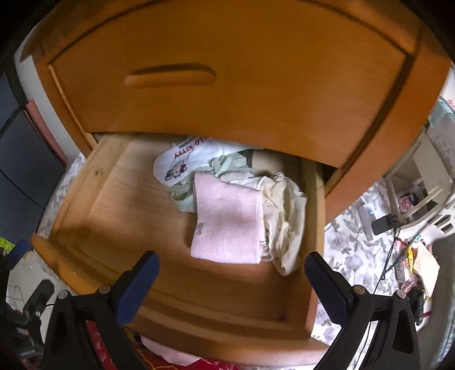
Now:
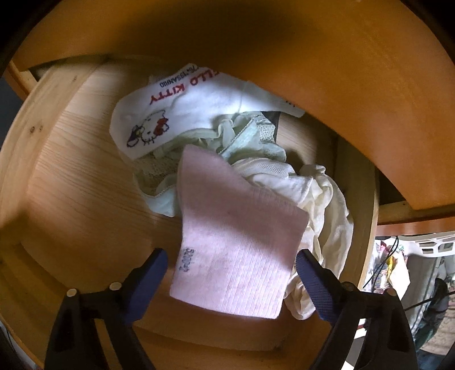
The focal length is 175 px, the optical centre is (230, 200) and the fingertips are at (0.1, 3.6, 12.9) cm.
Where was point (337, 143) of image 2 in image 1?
[300, 162]
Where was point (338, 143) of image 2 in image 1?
[300, 162]
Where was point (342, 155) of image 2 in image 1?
[303, 168]
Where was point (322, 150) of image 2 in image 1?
[289, 167]
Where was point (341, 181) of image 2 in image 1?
[303, 180]
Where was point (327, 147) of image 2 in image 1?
[293, 166]
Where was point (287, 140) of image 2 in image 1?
[260, 166]
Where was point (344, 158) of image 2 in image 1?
[303, 169]
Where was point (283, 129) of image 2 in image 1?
[257, 160]
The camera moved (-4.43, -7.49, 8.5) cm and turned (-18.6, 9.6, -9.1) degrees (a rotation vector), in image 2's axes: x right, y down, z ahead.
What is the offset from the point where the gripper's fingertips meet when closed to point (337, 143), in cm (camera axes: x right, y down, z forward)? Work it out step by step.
Match in image 1: (300, 162)
Lens distortion: too large to triangulate
Depth ≈ 17.1 cm
Right of the camera ≈ 12.7 cm
Down from the camera ≈ -6.8 cm
From the fingertips = (right, down, depth) − fingertips = (12.7, -6.8, 17.1) − (0.1, 3.6, 12.9) = (12.6, -10.4, 4.2) cm
Between the fingers? no
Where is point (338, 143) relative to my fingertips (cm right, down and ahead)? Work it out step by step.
Match in image 1: (300, 162)
Lens distortion: too large to triangulate
Depth ≈ 17.0 cm
Right of the camera ≈ 12.8 cm
Down from the camera ≈ -6.8 cm
From the fingertips = (right, down, depth) − fingertips = (12.8, -6.8, 17.0) − (0.1, 3.6, 12.9) = (12.7, -10.4, 4.1) cm
Between the fingers? no
